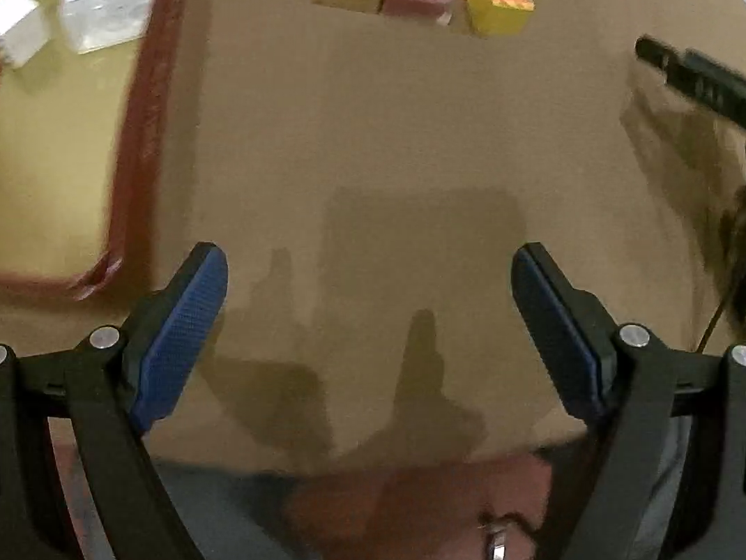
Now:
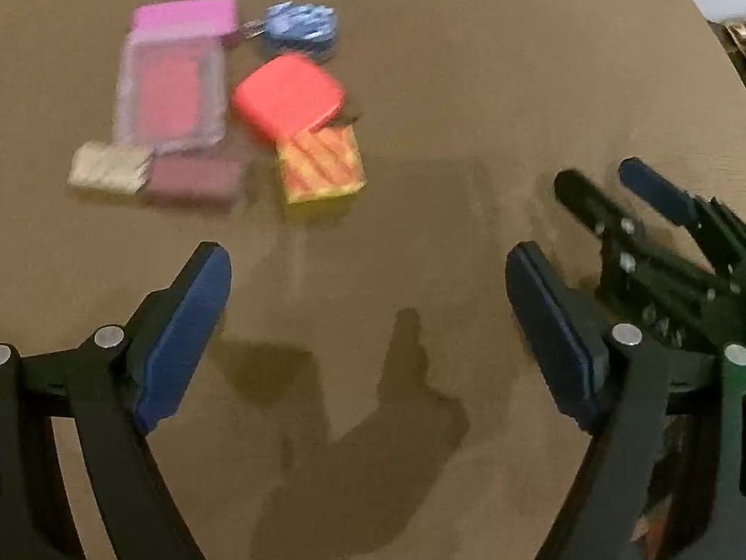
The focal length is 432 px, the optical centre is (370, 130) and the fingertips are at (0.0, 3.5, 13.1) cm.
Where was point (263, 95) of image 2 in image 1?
out of view
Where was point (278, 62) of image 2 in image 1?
out of view
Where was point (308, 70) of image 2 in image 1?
out of view
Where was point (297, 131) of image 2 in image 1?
out of view
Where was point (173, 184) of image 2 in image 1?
out of view
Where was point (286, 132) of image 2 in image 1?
out of view
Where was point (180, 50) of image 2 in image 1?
out of view
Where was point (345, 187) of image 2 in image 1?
[524, 4]
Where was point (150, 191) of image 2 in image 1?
out of view
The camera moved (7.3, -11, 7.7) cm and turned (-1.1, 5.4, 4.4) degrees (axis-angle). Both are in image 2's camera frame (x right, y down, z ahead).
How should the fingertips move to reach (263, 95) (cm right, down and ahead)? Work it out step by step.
In image 1: out of view, so can't triangulate
Depth by eye ~ 19.9 cm
Right of the camera ~ -5.1 cm
Down from the camera ~ -1.6 cm
Offset = (right, down, depth) - fingertips = (-5.1, -1.6, 19.9) - (0.0, 3.5, 13.1) = (-5.1, -5.1, 6.8) cm
Between the fingers? no
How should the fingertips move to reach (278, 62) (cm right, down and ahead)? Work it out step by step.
In image 1: out of view, so can't triangulate
Depth by eye ~ 21.0 cm
Right of the camera ~ -4.6 cm
Down from the camera ~ -3.4 cm
Offset = (right, down, depth) - fingertips = (-4.6, -3.4, 21.0) - (0.0, 3.5, 13.1) = (-4.6, -6.9, 7.9) cm
Between the fingers? no
